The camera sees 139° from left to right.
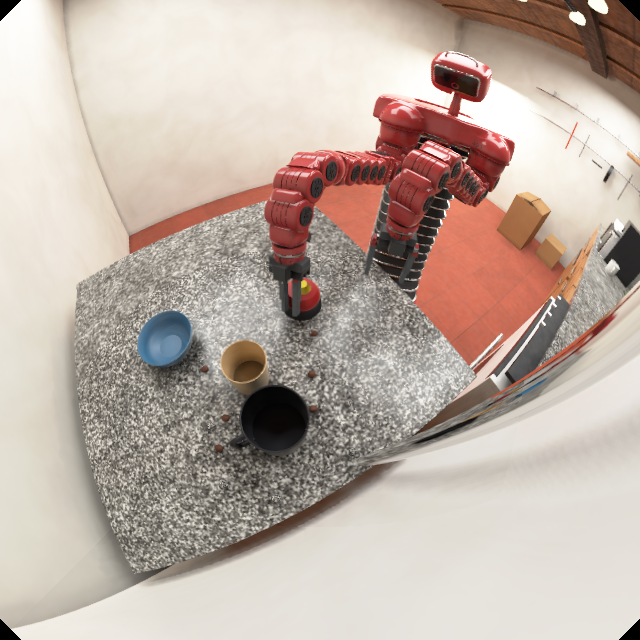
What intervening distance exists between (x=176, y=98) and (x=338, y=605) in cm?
276.4

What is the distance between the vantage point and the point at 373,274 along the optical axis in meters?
0.761

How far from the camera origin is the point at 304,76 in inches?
72.49

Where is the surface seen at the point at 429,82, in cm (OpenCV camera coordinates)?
(154.1, -334.3, 240.9)

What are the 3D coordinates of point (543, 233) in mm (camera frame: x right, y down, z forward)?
(3110, -1204, 2600)

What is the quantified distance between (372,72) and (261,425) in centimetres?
353.1

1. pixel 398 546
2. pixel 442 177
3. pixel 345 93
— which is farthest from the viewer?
pixel 345 93

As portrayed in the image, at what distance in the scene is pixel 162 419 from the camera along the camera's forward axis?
1.592ft

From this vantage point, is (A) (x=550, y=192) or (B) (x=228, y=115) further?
(A) (x=550, y=192)

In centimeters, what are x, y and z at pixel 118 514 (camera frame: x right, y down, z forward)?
(-44.1, 42.6, 34.2)

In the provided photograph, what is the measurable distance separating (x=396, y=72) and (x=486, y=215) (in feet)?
7.263

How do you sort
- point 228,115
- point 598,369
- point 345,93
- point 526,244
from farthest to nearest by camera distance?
1. point 526,244
2. point 345,93
3. point 228,115
4. point 598,369

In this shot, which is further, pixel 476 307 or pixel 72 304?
pixel 476 307

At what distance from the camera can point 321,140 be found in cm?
260.1

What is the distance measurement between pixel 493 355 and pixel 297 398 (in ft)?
3.730

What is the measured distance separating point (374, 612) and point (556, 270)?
3.915m

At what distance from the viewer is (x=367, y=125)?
8.839 ft

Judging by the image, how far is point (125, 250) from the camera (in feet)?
6.235

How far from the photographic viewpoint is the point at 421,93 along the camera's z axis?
2.539m

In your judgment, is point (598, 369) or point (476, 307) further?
point (476, 307)

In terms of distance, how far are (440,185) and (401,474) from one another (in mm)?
522

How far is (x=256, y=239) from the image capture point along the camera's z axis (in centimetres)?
81.7

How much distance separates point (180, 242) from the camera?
79.9 centimetres
